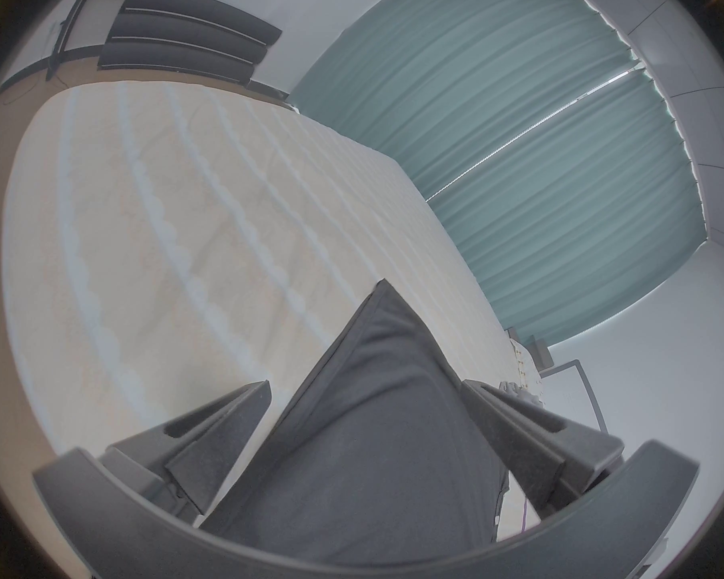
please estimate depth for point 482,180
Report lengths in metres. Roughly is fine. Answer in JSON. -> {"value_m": 1.23}
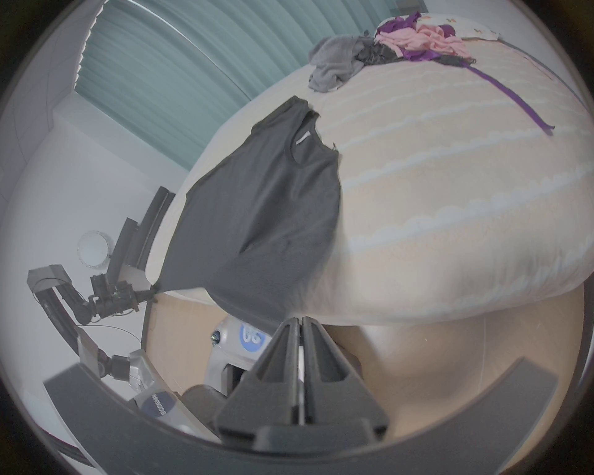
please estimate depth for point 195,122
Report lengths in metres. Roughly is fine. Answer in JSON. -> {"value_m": 1.49}
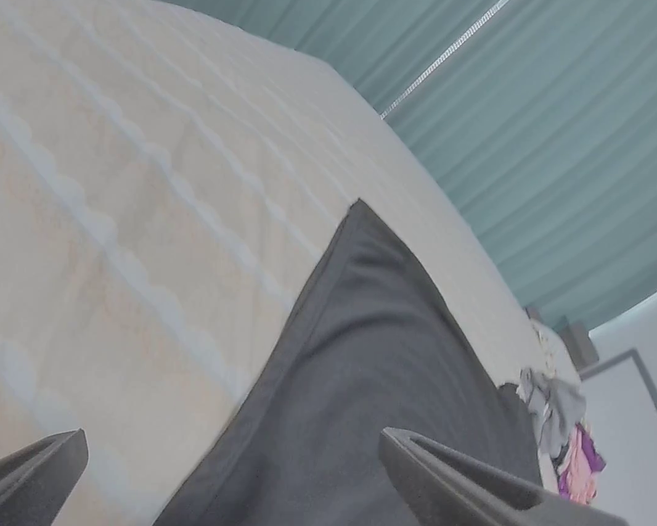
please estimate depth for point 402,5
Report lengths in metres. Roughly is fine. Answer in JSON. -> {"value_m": 1.34}
